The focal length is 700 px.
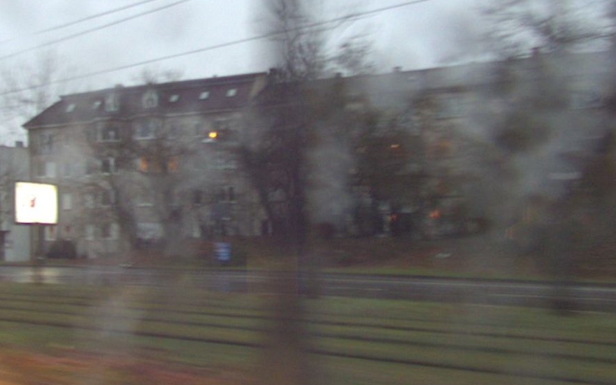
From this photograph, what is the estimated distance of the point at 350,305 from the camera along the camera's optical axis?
613 inches

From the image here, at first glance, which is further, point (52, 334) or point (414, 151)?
point (414, 151)

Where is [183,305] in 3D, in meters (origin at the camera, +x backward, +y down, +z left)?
(-15.63, 2.51, 2.82)

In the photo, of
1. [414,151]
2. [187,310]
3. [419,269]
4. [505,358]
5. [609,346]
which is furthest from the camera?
[414,151]

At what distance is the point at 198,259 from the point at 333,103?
10829 mm

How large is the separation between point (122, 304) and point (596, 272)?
1637cm

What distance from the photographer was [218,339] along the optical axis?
9749 mm

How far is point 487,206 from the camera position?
103 feet

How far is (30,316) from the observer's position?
40.9 feet

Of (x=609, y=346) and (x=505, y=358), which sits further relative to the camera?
(x=609, y=346)

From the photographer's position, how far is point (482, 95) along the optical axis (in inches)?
1121

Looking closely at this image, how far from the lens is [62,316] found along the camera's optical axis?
12529 millimetres

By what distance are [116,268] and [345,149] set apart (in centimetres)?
1519

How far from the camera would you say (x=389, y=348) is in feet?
29.6

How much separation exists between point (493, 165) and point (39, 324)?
949 inches

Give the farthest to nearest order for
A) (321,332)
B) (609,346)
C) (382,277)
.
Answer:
1. (382,277)
2. (321,332)
3. (609,346)

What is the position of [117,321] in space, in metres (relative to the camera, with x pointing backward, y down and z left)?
(-11.96, 2.22, 3.35)

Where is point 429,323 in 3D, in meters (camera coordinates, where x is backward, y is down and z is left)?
(-12.16, 2.12, -1.94)

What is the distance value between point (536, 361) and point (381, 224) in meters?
31.0

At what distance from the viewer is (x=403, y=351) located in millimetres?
8950

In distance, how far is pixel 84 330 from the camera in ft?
34.9

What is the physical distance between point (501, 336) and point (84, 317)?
702 cm
